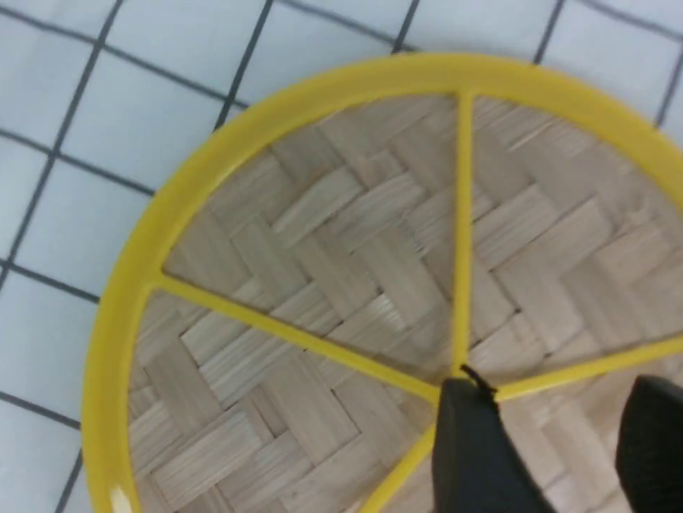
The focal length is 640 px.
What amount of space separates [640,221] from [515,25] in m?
0.08

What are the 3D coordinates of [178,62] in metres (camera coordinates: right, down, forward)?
(-0.057, -0.067, 0.222)

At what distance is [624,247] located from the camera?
20.3 centimetres

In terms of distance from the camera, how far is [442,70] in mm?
213

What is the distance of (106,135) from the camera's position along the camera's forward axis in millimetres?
217

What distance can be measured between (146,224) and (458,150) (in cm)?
10.1

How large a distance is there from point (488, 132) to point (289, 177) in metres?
0.07

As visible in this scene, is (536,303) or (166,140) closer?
(536,303)

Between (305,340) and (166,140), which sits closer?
(305,340)

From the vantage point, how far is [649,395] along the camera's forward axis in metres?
0.11

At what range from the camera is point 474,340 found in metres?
0.20

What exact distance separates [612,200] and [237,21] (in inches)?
5.45

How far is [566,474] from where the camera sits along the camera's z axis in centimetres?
18.8

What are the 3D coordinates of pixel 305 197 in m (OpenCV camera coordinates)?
(-0.011, -0.018, 0.198)

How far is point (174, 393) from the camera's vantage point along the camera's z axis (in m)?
0.19

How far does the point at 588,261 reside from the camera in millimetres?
201

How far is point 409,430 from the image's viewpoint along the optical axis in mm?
182

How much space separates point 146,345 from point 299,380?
4.8cm

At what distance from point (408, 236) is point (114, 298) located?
0.09m

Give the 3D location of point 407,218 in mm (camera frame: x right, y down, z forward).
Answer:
(20, -12, 200)

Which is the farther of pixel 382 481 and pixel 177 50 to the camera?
pixel 177 50
